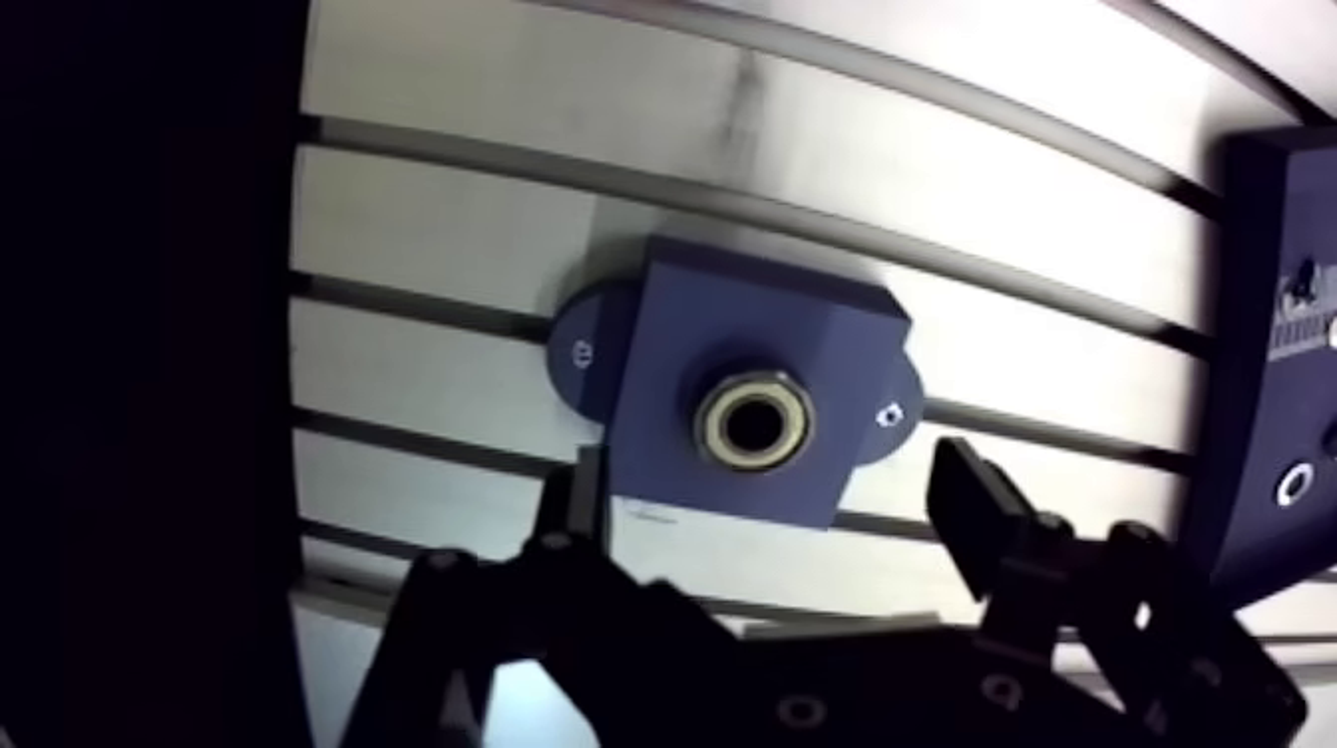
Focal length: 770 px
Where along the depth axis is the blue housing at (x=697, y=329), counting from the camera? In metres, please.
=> 0.202 metres
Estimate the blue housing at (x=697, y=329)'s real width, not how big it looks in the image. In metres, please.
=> 0.078 metres
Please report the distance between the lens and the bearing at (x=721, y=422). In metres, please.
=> 0.207 metres
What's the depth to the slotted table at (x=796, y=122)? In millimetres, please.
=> 199 millimetres
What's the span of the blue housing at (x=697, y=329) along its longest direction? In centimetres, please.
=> 11.8 centimetres
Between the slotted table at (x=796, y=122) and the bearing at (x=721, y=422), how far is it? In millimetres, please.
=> 86 millimetres
